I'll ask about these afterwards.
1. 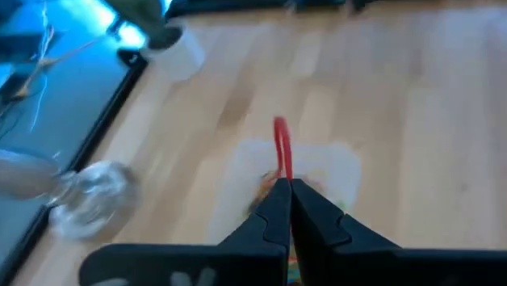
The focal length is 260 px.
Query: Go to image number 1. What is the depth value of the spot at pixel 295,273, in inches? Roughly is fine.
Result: 11 in
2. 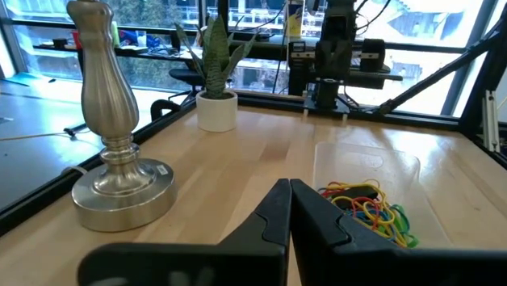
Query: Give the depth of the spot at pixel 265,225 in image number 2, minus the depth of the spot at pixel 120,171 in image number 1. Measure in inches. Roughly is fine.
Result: -14 in
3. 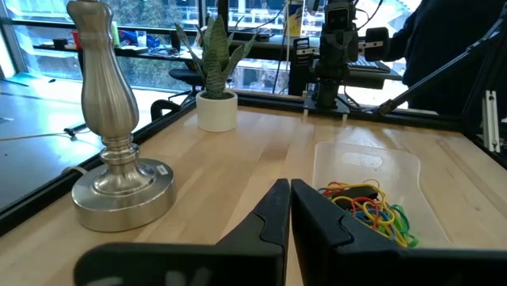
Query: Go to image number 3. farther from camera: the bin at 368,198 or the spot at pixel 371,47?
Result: The spot at pixel 371,47
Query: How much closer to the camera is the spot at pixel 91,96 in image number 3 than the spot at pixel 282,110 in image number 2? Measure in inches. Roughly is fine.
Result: 19 in
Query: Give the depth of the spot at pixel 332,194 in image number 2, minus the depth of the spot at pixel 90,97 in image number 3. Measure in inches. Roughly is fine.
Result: 3 in
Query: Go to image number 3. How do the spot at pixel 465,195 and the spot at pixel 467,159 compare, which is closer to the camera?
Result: The spot at pixel 465,195
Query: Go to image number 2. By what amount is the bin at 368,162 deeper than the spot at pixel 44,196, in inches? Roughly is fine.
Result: 6 in
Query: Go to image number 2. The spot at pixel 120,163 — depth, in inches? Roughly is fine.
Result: 13 in
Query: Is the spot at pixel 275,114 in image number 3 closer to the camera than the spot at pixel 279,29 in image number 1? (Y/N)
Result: N
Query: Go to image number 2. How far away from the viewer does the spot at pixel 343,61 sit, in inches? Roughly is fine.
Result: 19 in
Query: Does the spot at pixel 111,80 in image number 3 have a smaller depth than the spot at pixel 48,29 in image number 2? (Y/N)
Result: Y
